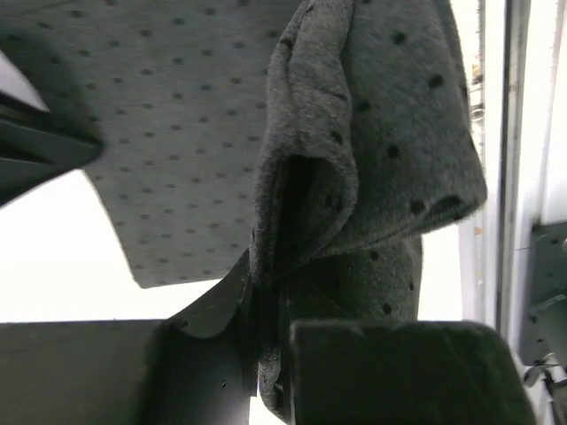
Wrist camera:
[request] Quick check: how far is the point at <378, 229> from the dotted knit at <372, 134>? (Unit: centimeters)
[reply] 3.1 cm
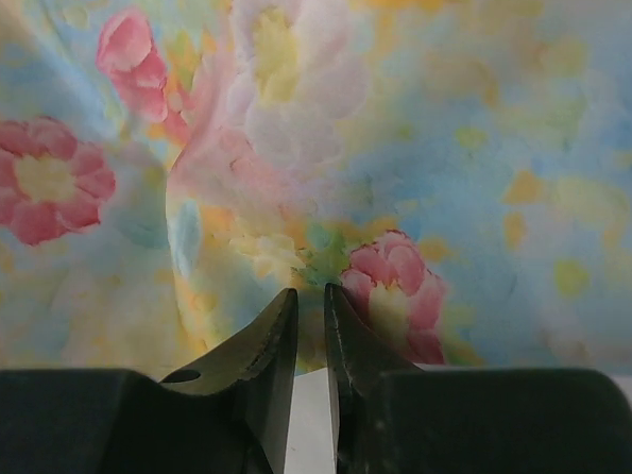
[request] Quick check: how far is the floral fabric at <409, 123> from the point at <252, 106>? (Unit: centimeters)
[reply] 4.8 cm
